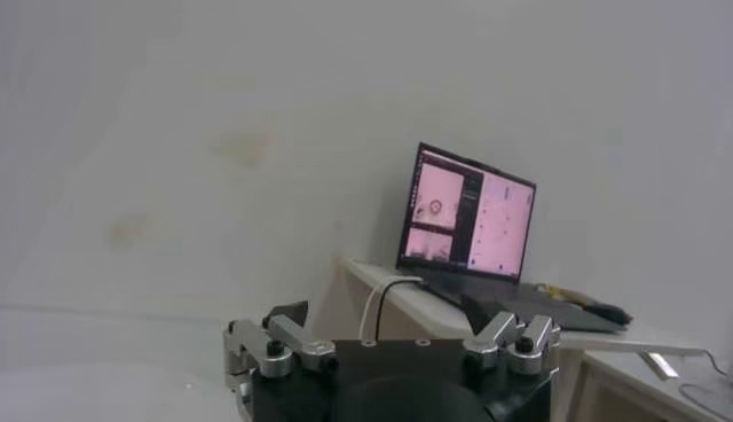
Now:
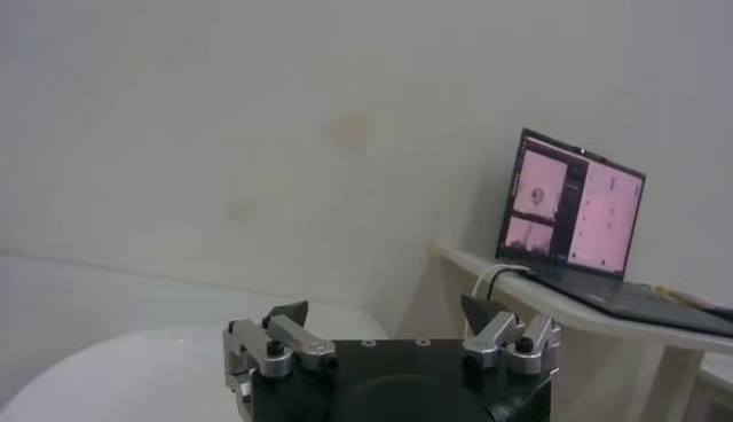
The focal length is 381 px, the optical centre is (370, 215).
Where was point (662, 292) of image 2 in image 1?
[553, 292]
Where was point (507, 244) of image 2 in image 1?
[407, 255]
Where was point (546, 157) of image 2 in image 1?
[443, 169]
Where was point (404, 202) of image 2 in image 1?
[306, 217]
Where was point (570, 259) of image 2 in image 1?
[470, 266]
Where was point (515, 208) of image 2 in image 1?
[415, 219]
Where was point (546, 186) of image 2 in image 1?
[444, 197]
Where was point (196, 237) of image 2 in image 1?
[71, 263]
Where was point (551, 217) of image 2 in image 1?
[450, 226]
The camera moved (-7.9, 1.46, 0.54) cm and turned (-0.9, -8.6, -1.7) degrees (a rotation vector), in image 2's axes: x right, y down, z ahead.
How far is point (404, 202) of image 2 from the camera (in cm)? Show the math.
Same point in image 1: (306, 217)
Lens distortion: small
Without the rotation = (306, 217) rotated by (0.9, 8.6, 1.7) degrees = (364, 210)
Parallax in x = 364 - 404 = -40 px
Pixels from centre = 364 - 370 = -6 px
Depth = (focal length × move right - pixels from centre × move ahead) / parallax = (381 × (-7.9) - (-6) × 0.54) / (-40) = (-3009.9 - (-3.24)) / (-40) = -3006.66 / (-40) = 75.2 cm
